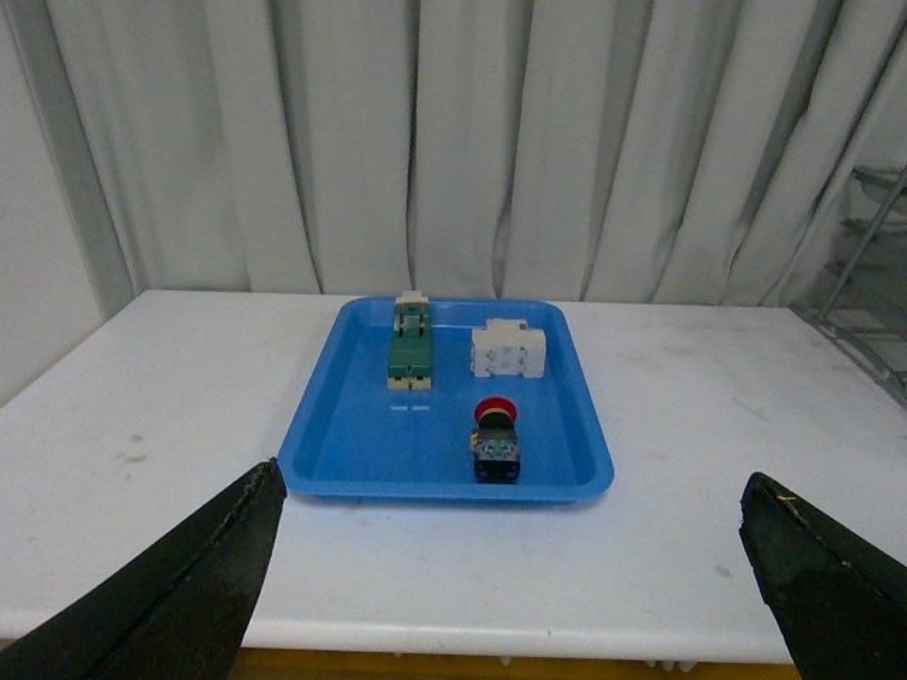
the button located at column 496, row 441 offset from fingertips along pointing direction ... 286 mm
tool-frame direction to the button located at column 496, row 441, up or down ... down
